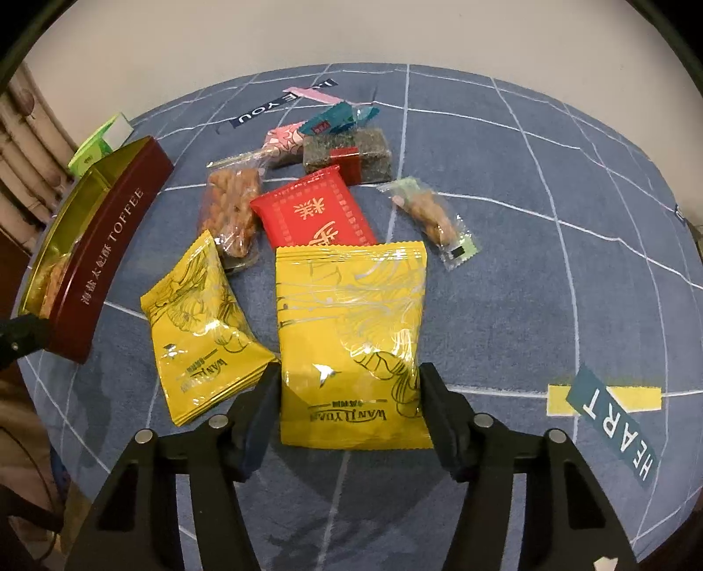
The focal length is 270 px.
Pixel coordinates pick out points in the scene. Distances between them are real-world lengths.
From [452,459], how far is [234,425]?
66 millimetres

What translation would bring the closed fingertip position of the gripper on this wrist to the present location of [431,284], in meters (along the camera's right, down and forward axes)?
(0.043, -0.044, 0.014)

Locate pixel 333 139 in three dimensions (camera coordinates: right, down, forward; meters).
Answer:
(-0.012, -0.110, 0.166)

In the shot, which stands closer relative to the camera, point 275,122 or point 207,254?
point 207,254

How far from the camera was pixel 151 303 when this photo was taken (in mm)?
143

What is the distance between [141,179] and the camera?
190mm

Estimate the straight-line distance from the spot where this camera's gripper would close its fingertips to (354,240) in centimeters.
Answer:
6.8

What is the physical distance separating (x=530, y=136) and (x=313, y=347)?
0.288m

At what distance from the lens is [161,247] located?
7.13 inches

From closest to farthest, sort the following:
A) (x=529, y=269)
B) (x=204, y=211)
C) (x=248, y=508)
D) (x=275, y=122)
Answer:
(x=248, y=508)
(x=529, y=269)
(x=204, y=211)
(x=275, y=122)

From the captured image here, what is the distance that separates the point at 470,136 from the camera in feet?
0.645

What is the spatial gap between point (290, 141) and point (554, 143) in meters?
0.269

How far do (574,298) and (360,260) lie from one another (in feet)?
0.460

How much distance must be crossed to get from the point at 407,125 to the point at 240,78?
0.359 metres

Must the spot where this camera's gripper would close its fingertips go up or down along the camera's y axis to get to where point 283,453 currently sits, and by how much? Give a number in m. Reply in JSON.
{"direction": "down", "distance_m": 0.040}

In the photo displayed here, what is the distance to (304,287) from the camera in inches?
4.83

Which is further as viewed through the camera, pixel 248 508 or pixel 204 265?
pixel 204 265

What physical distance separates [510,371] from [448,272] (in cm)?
6.5

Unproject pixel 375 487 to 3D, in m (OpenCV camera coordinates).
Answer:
(0.012, 0.089, 0.105)

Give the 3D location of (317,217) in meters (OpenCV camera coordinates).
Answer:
(-0.018, -0.045, 0.146)

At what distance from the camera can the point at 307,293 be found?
0.121 meters

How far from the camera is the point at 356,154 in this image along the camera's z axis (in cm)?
15.7

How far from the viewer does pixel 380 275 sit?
0.124 m

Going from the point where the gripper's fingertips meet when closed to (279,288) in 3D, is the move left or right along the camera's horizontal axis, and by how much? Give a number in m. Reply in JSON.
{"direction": "left", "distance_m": 0.034}

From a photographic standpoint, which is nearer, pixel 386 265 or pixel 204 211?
pixel 386 265

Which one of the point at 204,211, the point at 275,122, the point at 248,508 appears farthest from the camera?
the point at 275,122

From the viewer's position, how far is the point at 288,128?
182 millimetres
